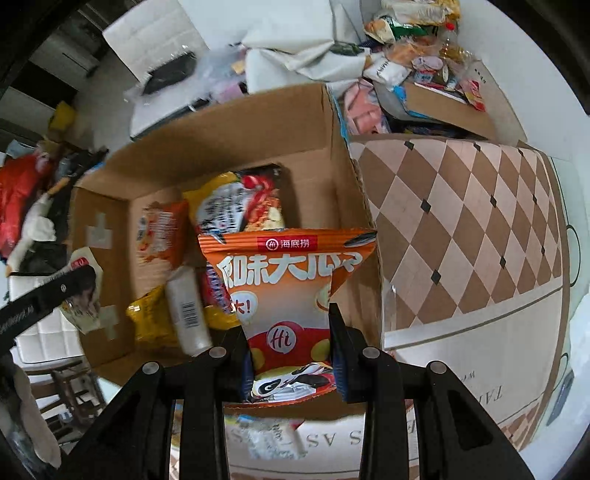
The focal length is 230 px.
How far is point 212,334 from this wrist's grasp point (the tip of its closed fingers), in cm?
13.7

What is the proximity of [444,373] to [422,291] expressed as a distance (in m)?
0.19

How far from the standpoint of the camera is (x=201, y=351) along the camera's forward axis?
0.21 meters

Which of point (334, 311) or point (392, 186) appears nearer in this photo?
point (334, 311)

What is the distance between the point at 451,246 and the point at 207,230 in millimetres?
272

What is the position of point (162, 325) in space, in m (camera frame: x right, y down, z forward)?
(-0.158, 0.091, 0.235)

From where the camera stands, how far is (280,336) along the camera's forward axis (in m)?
0.09

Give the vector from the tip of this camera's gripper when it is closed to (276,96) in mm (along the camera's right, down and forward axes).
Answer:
(-13, -155, 17)

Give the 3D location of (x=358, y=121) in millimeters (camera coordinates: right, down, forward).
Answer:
(201, -390, 593)

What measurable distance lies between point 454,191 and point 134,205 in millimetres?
445

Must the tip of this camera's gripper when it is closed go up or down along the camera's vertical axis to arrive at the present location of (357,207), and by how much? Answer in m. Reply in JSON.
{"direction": "up", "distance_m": 0.066}

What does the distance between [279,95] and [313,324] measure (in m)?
0.16

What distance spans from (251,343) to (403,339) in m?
0.21

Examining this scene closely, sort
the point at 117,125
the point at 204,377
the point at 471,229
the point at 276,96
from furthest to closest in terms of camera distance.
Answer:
the point at 117,125 → the point at 471,229 → the point at 276,96 → the point at 204,377

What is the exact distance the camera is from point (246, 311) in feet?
0.30

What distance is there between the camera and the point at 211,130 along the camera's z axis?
17.5 cm

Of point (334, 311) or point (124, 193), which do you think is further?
point (124, 193)

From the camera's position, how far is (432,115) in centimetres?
46.4

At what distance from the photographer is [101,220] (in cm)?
23.4

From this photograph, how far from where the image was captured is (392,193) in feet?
0.77

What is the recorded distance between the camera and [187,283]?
216 mm

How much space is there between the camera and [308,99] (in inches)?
5.99

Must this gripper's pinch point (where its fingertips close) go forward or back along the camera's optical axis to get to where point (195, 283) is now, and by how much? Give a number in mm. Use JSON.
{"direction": "forward", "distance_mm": 89}

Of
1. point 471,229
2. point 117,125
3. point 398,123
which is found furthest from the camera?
point 117,125

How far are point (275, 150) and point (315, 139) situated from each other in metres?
0.04

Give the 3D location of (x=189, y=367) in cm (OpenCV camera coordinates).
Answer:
(-3.6, 4.1, 6.6)

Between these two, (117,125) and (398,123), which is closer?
(398,123)
